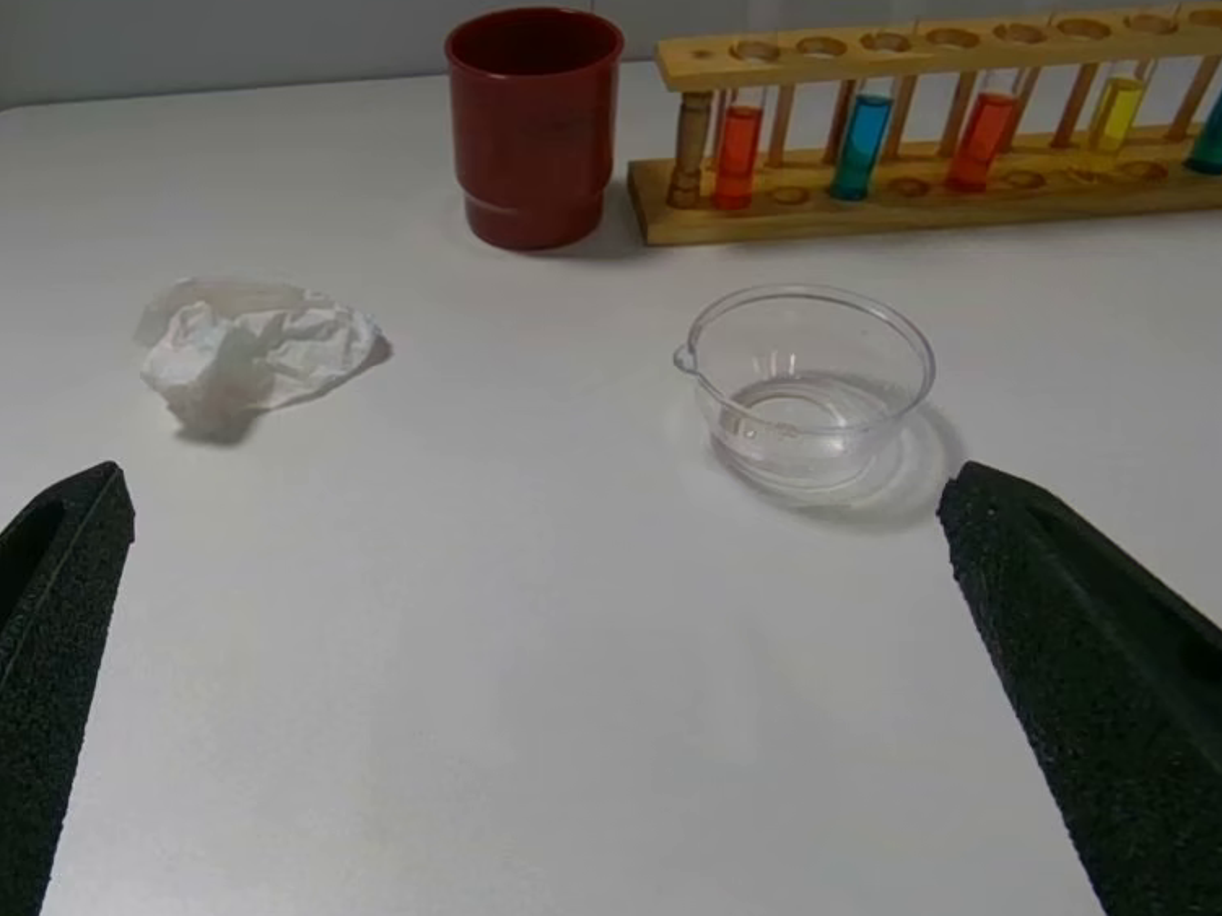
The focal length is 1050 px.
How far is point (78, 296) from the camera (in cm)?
51.9
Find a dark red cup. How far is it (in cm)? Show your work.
Pixel: (519, 179)
Edge pixels: (453, 129), (612, 129)
Span in pixels = 612 - 453 = 159 px
Physical span ≈ 7.4 cm
Distance from the camera = focal length * physical span / span in pixels = 1050 * 7.4 / 159 = 48.9 cm
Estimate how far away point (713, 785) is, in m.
0.308
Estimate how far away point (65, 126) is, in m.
0.651
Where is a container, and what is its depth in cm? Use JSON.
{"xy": [809, 362], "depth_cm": 44.3}
